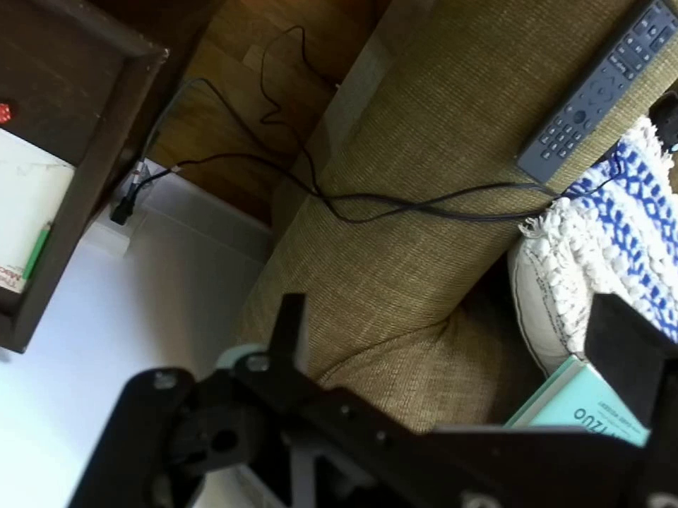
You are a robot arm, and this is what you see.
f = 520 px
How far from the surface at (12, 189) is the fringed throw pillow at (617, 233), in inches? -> 28 inches.
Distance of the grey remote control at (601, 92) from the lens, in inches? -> 18 inches.
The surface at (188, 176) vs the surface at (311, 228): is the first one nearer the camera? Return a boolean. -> False
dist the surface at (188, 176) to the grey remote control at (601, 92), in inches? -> 38 inches.
